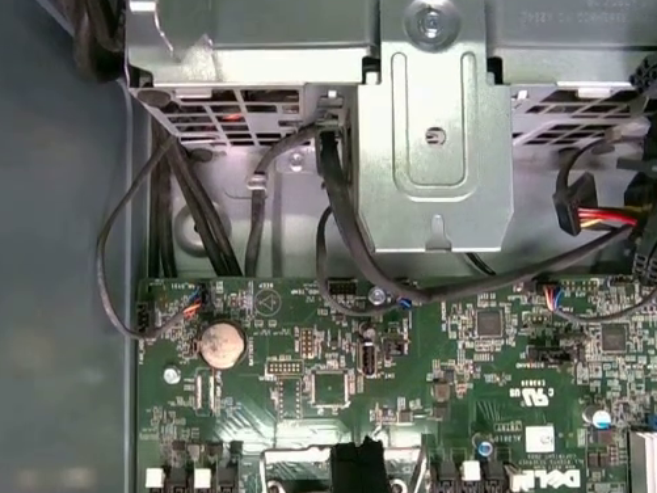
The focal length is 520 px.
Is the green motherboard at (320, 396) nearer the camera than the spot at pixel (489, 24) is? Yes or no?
No
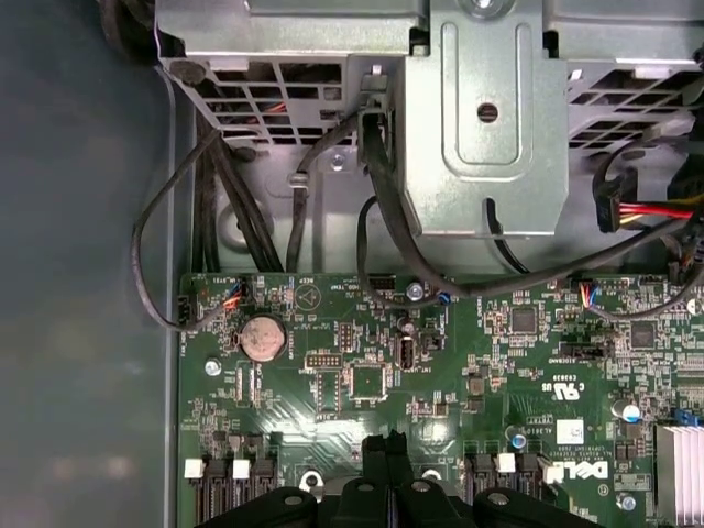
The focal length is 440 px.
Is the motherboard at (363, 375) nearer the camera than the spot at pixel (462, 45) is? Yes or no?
No
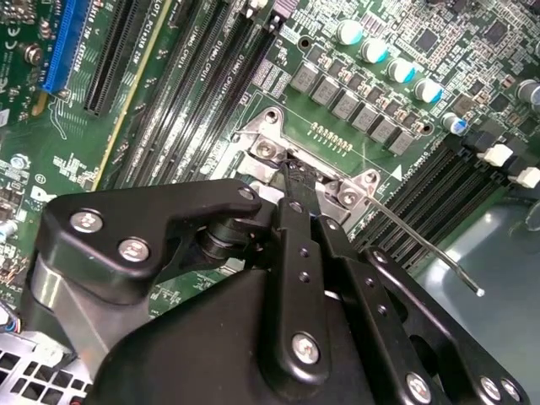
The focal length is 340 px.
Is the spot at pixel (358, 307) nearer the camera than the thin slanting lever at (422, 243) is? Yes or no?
Yes
